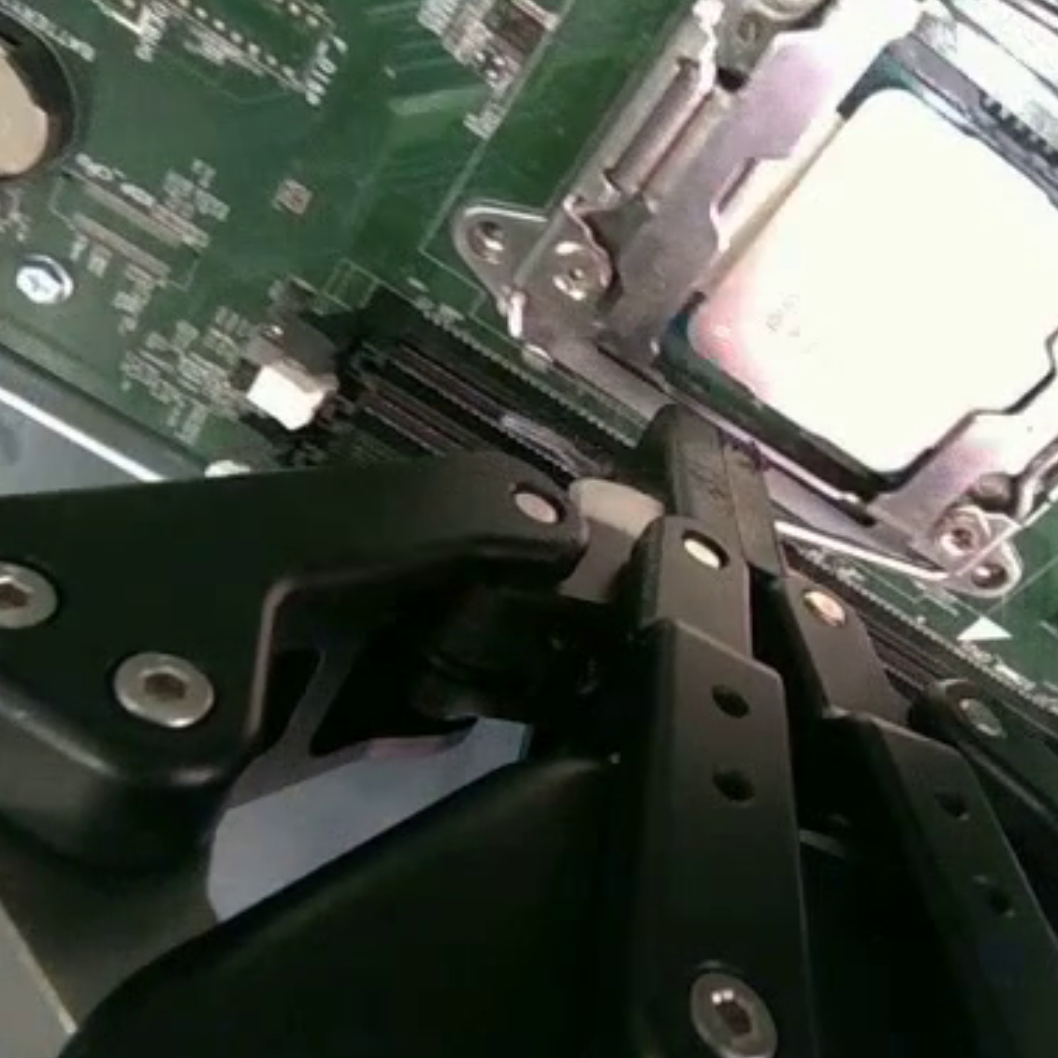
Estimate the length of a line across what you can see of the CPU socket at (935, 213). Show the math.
True size ≈ 6.5 cm
Endpoints: (772, 458), (1049, 42)
Size in pixels = √((1049 − 772)² + (458 − 42)²) = 500 px
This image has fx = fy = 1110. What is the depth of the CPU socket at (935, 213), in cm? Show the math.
Depth = focal length × true size / size in pixels = 1110 × 6.5 / 500 = 14.4 cm
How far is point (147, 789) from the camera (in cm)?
6.6
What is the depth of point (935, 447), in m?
0.160
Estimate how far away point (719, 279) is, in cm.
14.7
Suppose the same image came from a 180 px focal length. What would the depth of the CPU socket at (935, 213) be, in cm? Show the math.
Depth = focal length × true size / size in pixels = 180 × 6.5 / 500 = 2.3 cm
